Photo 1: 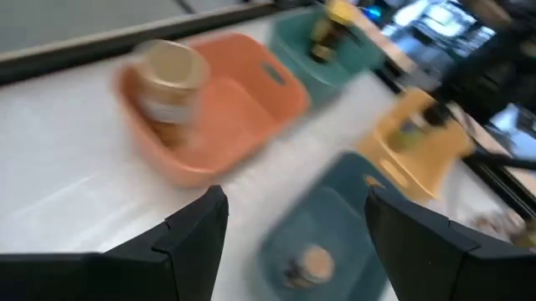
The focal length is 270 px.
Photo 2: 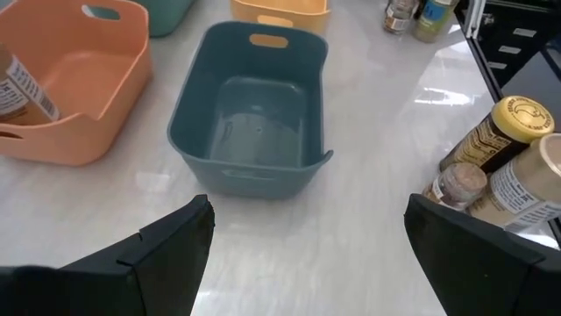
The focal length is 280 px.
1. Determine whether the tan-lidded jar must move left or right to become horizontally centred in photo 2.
Left.
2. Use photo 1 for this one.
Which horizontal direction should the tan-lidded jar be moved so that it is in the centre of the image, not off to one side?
Right.
